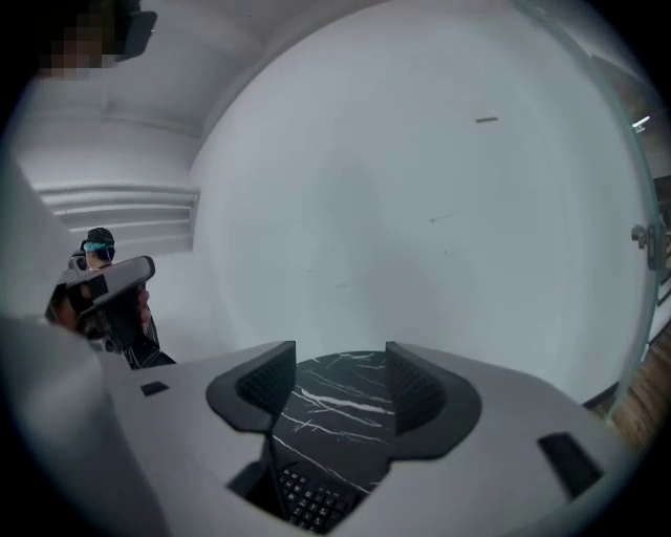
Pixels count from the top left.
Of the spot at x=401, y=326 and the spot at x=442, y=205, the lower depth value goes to the spot at x=442, y=205.
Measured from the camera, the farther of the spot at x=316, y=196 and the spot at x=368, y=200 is the spot at x=316, y=196.
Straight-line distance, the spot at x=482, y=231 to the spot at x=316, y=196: 59cm.
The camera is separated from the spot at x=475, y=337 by 41cm.
